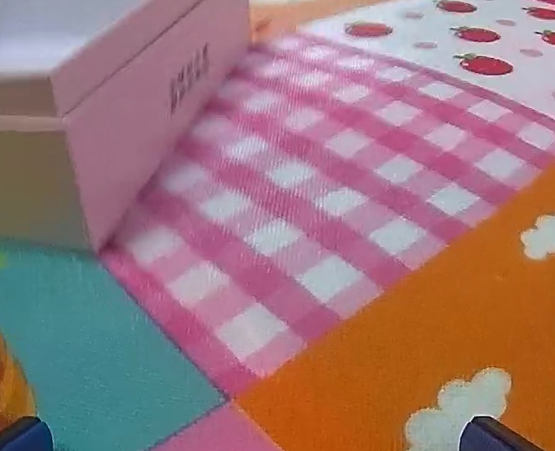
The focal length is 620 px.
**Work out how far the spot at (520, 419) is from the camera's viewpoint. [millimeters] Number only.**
150

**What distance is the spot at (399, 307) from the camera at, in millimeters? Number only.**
184

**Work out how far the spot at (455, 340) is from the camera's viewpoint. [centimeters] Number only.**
17.3

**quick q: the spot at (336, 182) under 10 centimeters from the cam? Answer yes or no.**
no

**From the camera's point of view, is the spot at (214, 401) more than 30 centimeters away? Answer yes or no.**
no

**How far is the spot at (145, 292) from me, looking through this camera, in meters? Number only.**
0.194

